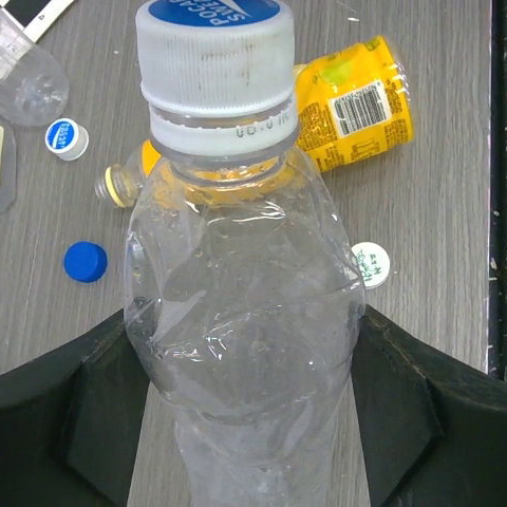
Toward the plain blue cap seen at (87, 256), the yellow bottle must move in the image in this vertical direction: down.
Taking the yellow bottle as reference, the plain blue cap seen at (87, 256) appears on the left side in the photo.
